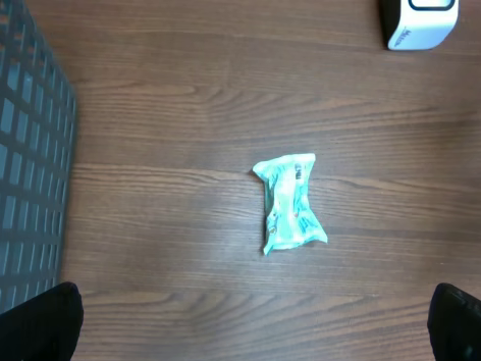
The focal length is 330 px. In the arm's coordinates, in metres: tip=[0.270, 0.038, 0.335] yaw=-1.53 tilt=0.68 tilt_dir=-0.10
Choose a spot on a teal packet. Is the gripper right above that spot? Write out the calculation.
Teal packet: at (295, 228)
Where the gripper would land: (219, 268)
Error right in the image ≈ 0.094 m
Error up in the image ≈ 0.050 m
Image right, in the arm's axes = (cos(yaw), sin(yaw)) = (cos(-1.53), sin(-1.53)) = (0.041, -0.999)
Image up, in the arm's axes = (-sin(yaw), cos(yaw)) = (0.999, 0.041)
Move = error right · image right + error up · image up = 0.094 · (0.041, -0.999) + 0.050 · (0.999, 0.041) = (0.054, -0.092) m
New position = tip + move = (0.270, 0.038) + (0.054, -0.092) = (0.324, -0.054) m
Distance to move = √(0.054² + (-0.092)²) = 0.107 m
Lined up (within 0.02 m)? 0.107 ≥ 0.02, so no
